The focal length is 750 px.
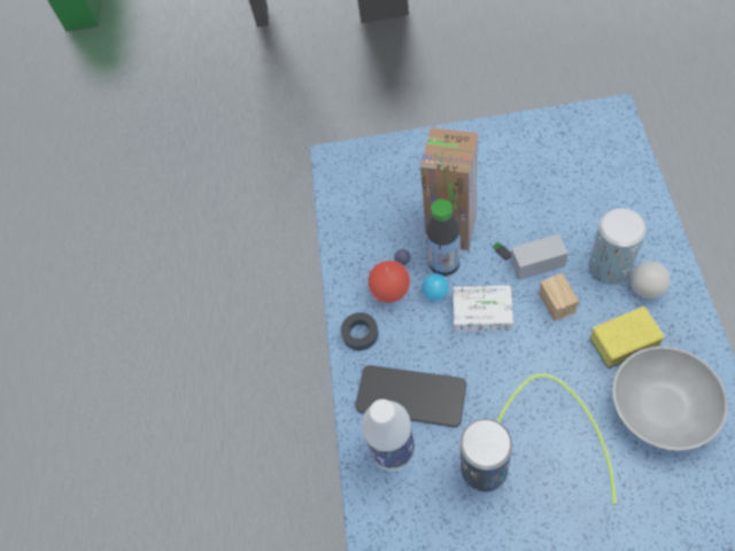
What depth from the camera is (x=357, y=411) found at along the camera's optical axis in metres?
1.105

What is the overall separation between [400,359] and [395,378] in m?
0.035

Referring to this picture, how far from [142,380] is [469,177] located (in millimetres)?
1324

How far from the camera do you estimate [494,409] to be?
1.088 metres

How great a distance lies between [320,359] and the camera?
2020 mm

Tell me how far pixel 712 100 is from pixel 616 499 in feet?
5.634

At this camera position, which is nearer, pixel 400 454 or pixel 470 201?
pixel 400 454

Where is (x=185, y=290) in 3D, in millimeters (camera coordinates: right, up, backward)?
(-532, -45, -2180)

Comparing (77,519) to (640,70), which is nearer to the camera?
(77,519)

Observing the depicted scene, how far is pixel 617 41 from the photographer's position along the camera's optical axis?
2.472 meters

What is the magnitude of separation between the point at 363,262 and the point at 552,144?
40.2 centimetres

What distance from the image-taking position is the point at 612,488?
100.8 centimetres

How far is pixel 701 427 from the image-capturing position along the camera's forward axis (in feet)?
3.367

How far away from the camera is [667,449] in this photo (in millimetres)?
994

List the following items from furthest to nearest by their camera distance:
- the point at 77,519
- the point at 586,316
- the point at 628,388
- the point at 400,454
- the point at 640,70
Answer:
the point at 640,70
the point at 77,519
the point at 586,316
the point at 628,388
the point at 400,454

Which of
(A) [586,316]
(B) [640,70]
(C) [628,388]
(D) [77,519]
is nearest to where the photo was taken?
(C) [628,388]

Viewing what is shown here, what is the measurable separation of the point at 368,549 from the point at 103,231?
5.353 ft

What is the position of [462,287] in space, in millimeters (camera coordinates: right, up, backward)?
(148, -19, -1163)

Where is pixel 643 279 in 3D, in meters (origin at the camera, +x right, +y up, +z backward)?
(0.411, -0.006, -1.109)

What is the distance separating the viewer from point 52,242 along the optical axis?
7.631 ft

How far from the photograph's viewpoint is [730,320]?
1940 millimetres

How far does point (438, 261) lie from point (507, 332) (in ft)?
0.502

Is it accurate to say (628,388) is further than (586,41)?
No
